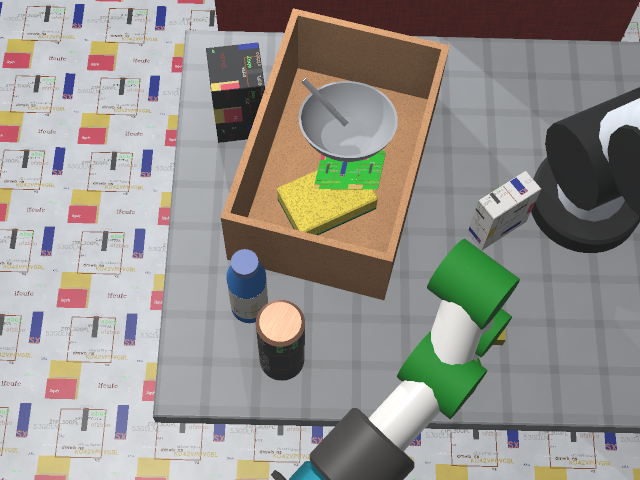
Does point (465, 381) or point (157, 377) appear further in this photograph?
point (157, 377)

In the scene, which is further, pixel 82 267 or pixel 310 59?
pixel 82 267

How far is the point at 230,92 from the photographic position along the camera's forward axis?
1265mm

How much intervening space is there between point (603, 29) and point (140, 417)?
1157mm

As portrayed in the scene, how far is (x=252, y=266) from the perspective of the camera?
45.39 inches

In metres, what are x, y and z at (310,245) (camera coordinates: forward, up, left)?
(1.196, -0.006, 0.011)

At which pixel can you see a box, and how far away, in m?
(503, 210), 1.235 m

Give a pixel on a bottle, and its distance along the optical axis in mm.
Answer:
[246, 285], 1172 mm

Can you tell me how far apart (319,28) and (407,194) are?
0.261 m

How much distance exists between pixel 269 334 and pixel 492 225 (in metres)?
0.310

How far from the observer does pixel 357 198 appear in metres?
1.305

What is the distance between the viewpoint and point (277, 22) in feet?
6.623

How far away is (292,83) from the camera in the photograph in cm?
140.5

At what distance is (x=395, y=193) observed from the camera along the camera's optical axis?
1.342 meters

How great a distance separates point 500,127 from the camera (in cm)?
138.9

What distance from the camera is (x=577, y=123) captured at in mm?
1174

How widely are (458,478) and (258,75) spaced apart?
102.5 cm

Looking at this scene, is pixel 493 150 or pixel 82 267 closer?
pixel 493 150

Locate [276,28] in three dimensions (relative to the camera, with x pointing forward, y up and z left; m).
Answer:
(2.036, 0.408, 0.084)
